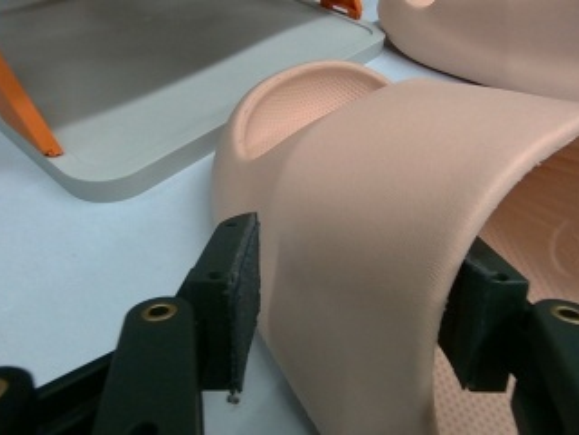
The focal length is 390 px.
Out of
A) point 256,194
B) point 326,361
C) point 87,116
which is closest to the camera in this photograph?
point 326,361

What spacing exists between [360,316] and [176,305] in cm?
3.7

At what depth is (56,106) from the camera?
0.20 metres

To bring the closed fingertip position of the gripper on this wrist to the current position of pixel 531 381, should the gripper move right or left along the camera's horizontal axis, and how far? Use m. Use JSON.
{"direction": "right", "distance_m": 0.026}

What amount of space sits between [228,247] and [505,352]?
0.06 metres

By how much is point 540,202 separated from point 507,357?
7.5 centimetres

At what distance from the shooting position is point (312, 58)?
252 millimetres

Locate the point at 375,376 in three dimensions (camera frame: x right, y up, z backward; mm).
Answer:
(18, -32, -79)

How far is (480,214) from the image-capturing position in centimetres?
6.5

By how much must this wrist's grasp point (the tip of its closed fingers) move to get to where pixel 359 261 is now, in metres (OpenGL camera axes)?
(0.000, -0.001, 0.034)

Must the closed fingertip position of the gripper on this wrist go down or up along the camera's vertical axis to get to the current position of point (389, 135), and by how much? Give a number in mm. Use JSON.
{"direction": "up", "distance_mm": 26}

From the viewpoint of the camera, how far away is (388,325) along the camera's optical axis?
7.5 cm

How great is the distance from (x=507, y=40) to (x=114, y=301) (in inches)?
10.28

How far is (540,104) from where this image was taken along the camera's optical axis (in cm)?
8.0

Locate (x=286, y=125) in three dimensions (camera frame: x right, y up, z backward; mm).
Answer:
(-1, 41, -175)

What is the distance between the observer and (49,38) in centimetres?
24.1

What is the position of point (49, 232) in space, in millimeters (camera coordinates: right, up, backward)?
(-93, -6, -155)

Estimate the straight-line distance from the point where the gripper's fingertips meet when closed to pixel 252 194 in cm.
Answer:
3.3

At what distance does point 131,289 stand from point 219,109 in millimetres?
106

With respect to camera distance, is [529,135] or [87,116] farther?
[87,116]

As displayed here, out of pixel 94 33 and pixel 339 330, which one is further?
pixel 94 33

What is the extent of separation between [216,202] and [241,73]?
0.369 ft

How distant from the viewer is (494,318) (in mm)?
68

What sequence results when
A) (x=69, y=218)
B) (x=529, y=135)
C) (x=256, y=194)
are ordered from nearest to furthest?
(x=529, y=135) → (x=256, y=194) → (x=69, y=218)

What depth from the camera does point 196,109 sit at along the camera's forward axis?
205 mm

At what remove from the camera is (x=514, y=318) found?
0.07m

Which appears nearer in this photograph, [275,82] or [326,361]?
[326,361]
